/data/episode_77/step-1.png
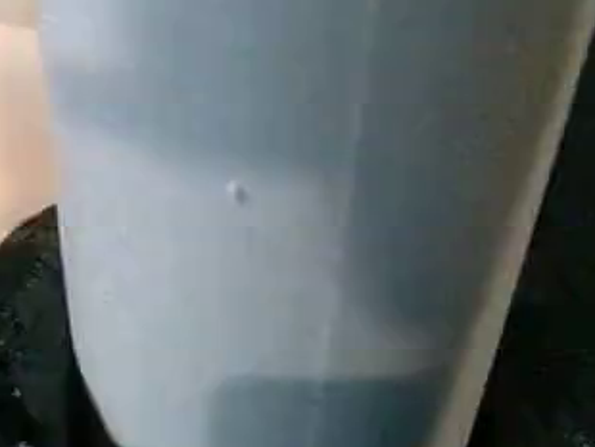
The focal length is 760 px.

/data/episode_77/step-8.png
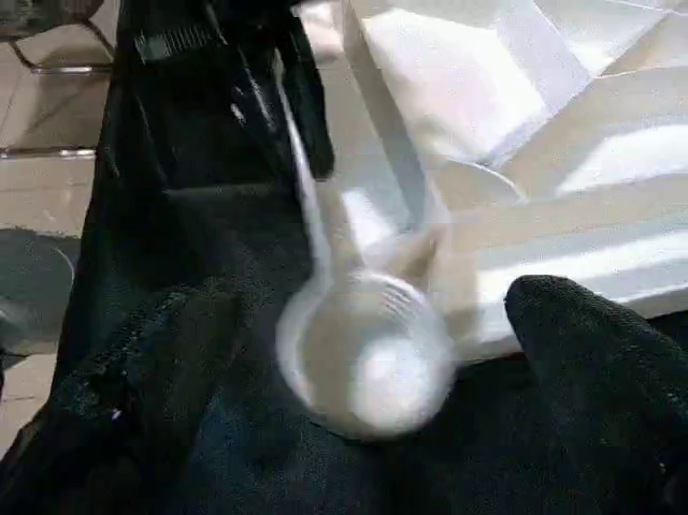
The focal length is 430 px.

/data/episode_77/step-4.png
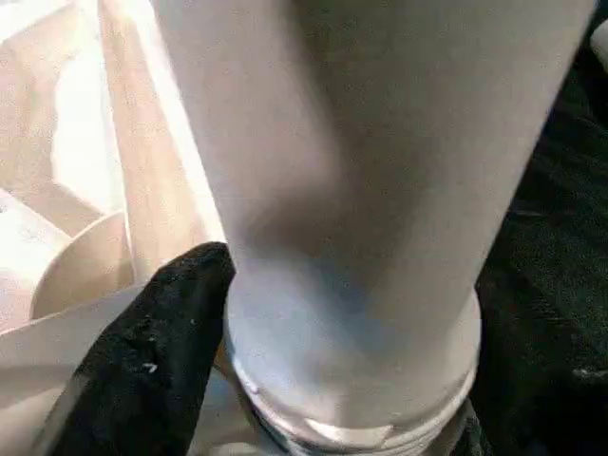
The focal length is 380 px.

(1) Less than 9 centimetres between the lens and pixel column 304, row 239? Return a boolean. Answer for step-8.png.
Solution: False
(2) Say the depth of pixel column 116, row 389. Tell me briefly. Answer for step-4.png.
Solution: Looks like 6.0 centimetres.
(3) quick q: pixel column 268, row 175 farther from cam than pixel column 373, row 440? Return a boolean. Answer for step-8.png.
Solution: True
